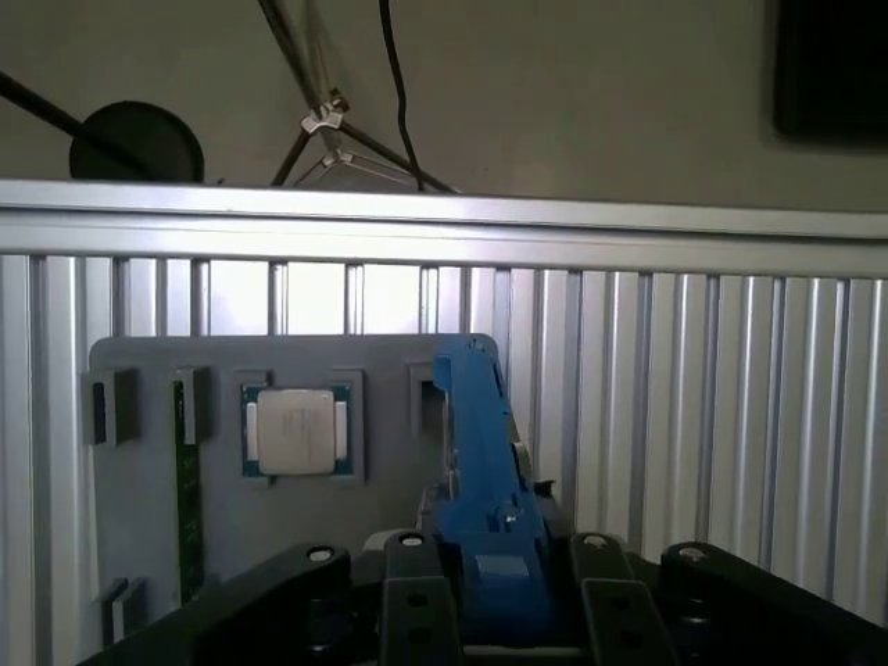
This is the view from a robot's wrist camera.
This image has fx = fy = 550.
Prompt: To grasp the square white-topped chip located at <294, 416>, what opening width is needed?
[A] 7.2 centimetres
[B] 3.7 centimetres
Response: B

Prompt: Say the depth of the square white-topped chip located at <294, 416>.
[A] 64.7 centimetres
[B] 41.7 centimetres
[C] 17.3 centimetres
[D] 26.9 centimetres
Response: D

